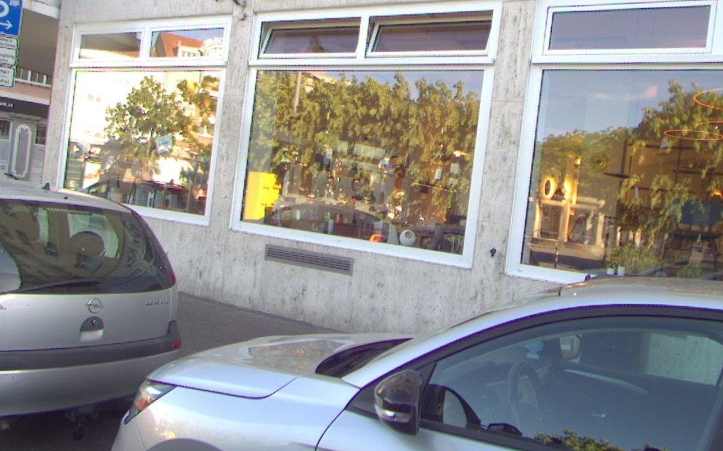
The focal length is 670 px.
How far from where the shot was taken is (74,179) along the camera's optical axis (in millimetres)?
10474

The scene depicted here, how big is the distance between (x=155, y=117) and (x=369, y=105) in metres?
6.88

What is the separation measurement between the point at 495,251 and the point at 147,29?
594 cm

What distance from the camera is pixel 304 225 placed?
9.06 m

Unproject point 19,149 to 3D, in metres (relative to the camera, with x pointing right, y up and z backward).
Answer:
(-13.02, 2.80, -26.02)

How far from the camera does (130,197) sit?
1122 cm

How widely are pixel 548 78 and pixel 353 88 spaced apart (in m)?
9.03

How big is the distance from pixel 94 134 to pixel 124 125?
634 mm

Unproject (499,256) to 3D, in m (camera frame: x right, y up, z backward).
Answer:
(1.33, -0.29, -6.41)

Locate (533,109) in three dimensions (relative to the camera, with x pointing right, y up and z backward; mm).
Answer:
(1658, 1067, -6335)

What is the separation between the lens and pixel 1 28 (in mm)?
7693

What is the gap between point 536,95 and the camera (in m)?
6.31

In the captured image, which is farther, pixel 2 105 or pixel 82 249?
pixel 2 105

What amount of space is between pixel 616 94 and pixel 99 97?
842 centimetres

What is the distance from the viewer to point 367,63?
7.27 metres

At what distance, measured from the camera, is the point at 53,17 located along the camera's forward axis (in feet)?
34.2

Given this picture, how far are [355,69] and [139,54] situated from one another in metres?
3.57

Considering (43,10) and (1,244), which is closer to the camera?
(1,244)

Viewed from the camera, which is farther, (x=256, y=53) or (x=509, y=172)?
(x=256, y=53)

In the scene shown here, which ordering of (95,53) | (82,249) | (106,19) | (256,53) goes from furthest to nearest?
1. (95,53)
2. (106,19)
3. (256,53)
4. (82,249)

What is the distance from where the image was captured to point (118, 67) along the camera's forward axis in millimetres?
9562

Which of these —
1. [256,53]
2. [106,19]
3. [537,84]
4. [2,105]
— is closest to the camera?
[537,84]

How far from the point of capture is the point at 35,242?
13.6 ft
